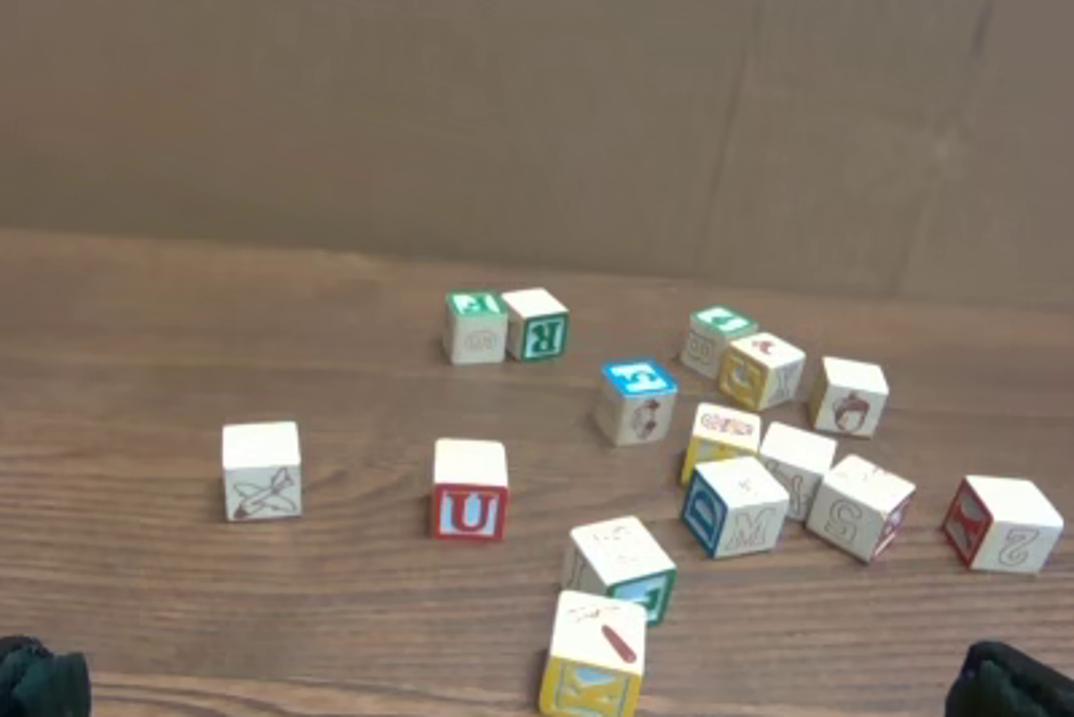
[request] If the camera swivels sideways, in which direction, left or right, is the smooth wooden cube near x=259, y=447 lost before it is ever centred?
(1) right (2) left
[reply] (1) right
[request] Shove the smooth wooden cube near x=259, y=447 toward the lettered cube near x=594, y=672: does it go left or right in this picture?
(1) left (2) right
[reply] (2) right
